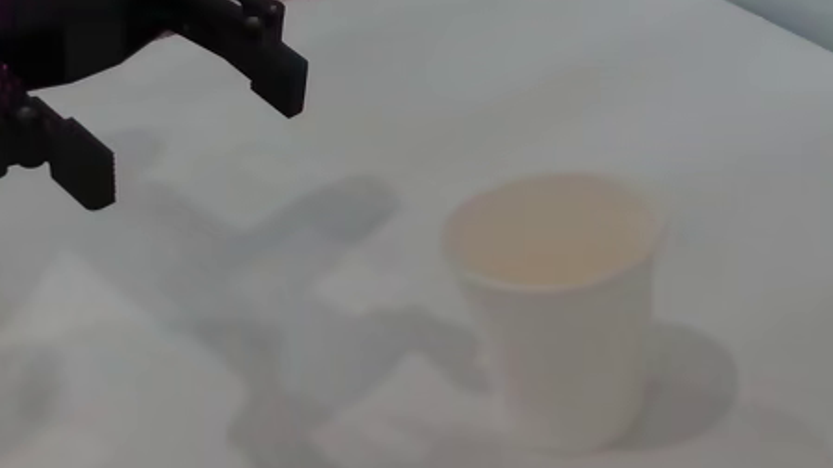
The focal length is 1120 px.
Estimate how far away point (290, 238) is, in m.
0.544
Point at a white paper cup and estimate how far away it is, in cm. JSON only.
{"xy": [551, 253], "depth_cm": 40.8}
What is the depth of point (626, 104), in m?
0.608
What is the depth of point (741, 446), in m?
0.393
